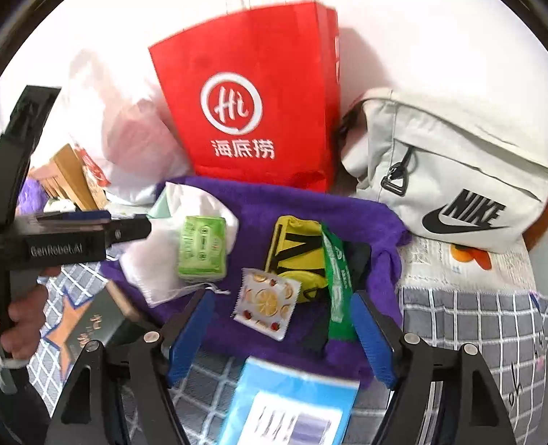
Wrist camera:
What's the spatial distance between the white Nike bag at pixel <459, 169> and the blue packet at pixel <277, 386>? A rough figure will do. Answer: 278 millimetres
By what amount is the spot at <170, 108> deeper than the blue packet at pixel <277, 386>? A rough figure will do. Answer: 147 millimetres
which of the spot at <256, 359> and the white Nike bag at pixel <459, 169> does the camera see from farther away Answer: the white Nike bag at pixel <459, 169>
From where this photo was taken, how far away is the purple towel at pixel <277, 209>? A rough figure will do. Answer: 312 millimetres
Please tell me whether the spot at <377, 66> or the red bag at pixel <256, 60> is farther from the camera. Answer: the spot at <377, 66>
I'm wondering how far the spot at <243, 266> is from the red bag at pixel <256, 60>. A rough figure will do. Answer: 239 millimetres
